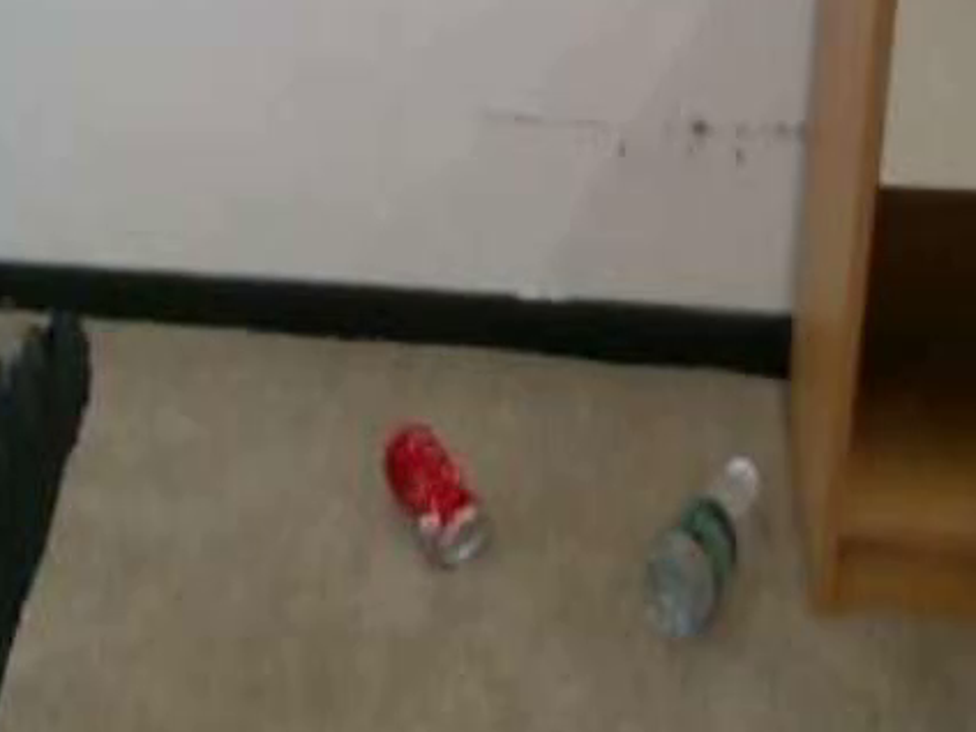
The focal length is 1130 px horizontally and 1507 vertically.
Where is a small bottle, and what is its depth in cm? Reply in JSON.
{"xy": [697, 559], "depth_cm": 91.0}
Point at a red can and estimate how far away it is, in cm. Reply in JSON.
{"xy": [430, 490], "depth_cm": 99.6}
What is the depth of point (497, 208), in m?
1.196
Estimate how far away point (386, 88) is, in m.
1.176
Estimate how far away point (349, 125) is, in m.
1.197
